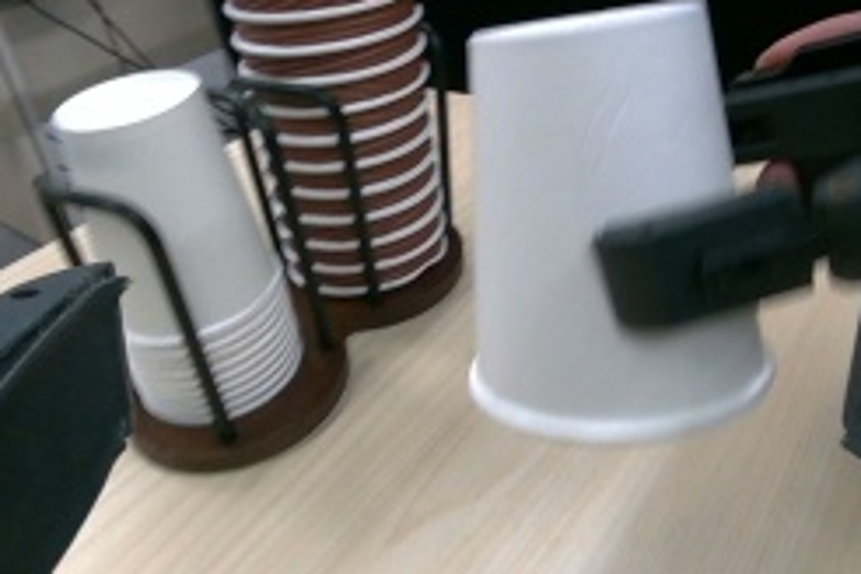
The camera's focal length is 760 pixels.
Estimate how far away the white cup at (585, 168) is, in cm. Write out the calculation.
Actual span ~ 9.1 cm
Opposite edges: (561, 20), (631, 438)
Apparent span = sqrt((631 - 561)**2 + (438 - 20)**2) = 424 px
Depth = focal length * actual span / apparent span = 760 * 9.1 / 424 = 16.3 cm
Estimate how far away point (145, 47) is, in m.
1.689
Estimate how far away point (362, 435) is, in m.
0.322
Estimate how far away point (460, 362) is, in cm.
35.4
